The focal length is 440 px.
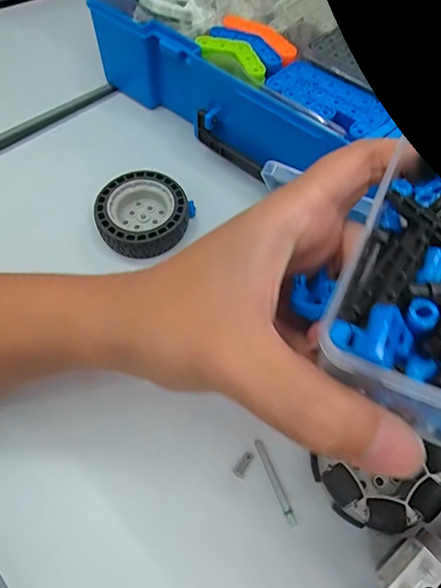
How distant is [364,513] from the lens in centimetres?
19.8

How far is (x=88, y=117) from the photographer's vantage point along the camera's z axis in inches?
14.13

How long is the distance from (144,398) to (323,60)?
239 millimetres

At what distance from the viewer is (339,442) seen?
0.346ft

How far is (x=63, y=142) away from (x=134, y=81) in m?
0.075

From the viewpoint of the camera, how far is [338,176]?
5.78 inches

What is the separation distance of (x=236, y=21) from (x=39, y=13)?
0.865ft

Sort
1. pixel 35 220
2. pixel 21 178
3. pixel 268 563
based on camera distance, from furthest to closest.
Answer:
1. pixel 35 220
2. pixel 21 178
3. pixel 268 563

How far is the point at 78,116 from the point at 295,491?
0.315 m

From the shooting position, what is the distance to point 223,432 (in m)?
0.232

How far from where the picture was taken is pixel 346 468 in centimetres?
20.7

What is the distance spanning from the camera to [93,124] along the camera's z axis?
1.197 ft

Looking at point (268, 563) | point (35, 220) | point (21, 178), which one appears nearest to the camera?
point (268, 563)

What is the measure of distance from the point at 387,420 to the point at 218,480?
13.9 centimetres

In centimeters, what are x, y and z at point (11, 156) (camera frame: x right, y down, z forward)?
(-16.0, -10.5, 33.5)

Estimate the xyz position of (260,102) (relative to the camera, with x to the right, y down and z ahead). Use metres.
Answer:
(0.025, -0.119, 0.271)

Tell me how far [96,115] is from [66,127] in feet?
0.089

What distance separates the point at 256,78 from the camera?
0.275 meters

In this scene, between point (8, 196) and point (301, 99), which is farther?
point (8, 196)

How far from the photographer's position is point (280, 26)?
11.83 inches

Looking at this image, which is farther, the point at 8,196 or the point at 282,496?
the point at 8,196

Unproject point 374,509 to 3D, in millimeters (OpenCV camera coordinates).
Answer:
(70, 98, 199)

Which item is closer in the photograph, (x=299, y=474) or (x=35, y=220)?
(x=299, y=474)
